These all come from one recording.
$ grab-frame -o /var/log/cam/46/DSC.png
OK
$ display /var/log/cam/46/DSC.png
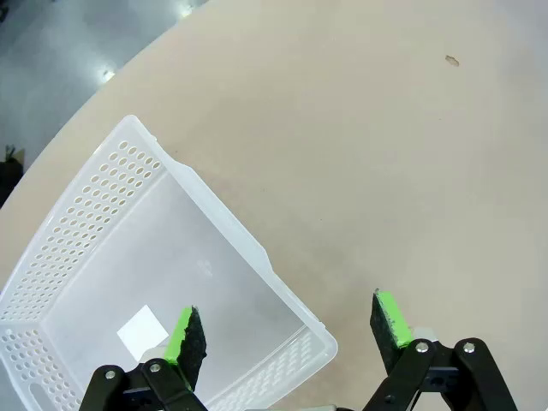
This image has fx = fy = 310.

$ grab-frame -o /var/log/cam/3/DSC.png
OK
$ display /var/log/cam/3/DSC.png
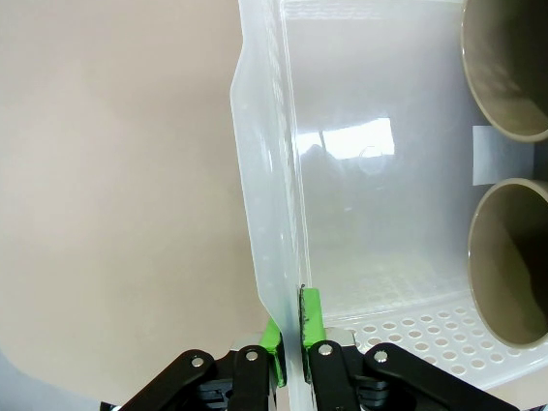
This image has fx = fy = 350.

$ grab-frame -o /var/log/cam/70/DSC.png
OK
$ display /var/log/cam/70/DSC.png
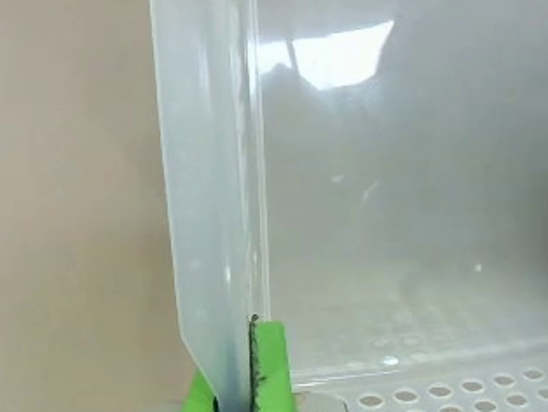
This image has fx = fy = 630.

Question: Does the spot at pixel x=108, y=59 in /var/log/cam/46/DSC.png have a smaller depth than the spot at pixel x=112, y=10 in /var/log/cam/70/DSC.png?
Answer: no

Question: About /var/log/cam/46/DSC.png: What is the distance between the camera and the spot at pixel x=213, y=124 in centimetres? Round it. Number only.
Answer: 27

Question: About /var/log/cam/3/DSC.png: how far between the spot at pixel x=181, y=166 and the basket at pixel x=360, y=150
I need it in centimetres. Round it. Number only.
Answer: 12

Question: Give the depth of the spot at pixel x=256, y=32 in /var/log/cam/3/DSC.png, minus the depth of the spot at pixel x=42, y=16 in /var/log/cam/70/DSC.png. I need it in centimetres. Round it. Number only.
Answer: -11

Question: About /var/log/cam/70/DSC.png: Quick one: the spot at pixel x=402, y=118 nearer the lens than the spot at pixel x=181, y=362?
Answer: yes

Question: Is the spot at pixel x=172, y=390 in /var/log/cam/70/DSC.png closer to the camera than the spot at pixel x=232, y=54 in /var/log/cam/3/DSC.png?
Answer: no

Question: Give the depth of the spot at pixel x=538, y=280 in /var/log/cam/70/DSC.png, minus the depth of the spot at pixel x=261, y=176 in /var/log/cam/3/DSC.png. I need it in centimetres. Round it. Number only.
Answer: 13

